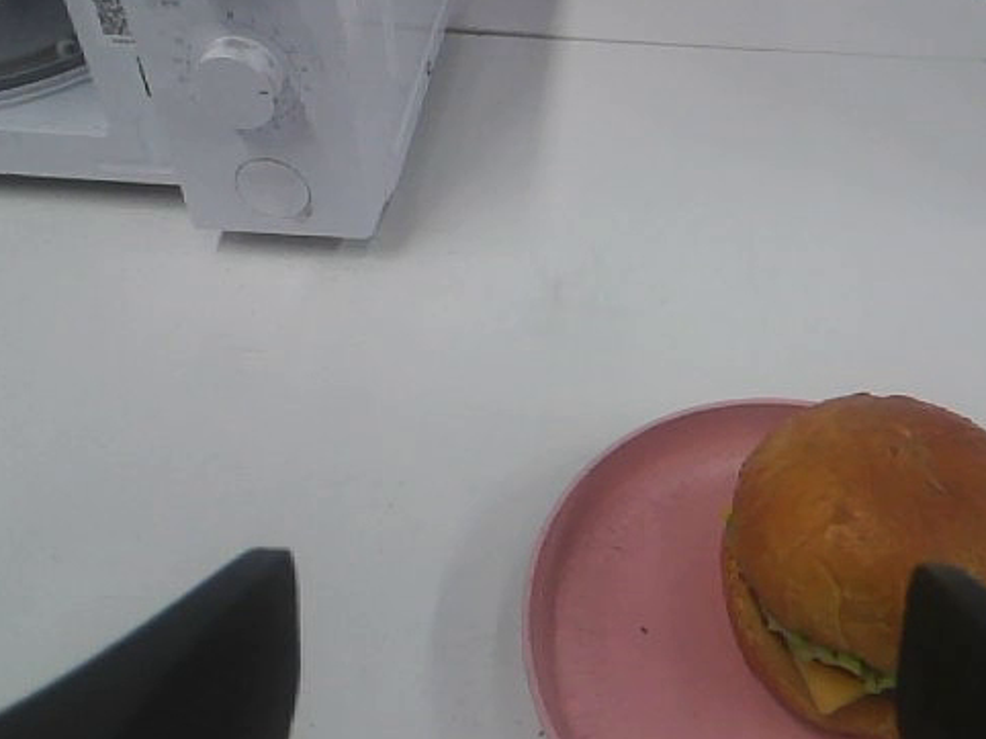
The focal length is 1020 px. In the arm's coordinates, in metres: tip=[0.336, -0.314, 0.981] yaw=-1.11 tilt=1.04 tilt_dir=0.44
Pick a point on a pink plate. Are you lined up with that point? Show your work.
Pink plate: pixel (635, 684)
Going straight down, the gripper lands: below the picture
Offset right in the picture ≈ 0.023 m
Offset up in the picture ≈ 0.089 m
Picture right, in the arm's axes = (cos(yaw), sin(yaw)) = (cos(-1.11), sin(-1.11)) = (0.445, -0.896)
Picture up, in the arm's axes = (-sin(yaw), cos(yaw)) = (0.896, 0.445)
Move = offset right · picture right + offset up · picture up = 0.023 · (0.445, -0.896) + 0.089 · (0.896, 0.445) = (0.090, 0.019) m
New position = tip + move = (0.336, -0.314) + (0.090, 0.019) = (0.426, -0.295) m
Length of the move = √(0.090² + 0.019²) = 0.092 m
Lined up (within 0.02 m)? 0.092 ≥ 0.02, so no
